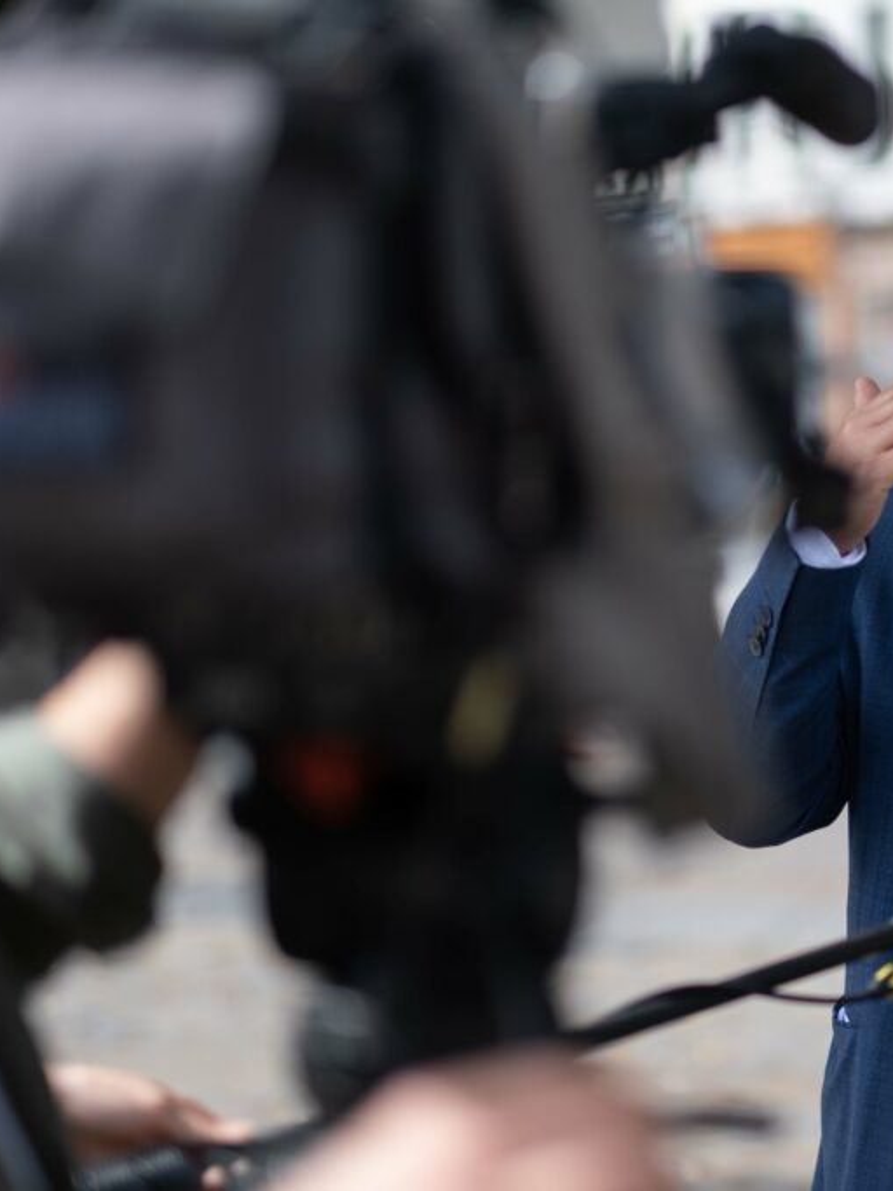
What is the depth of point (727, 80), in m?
1.992
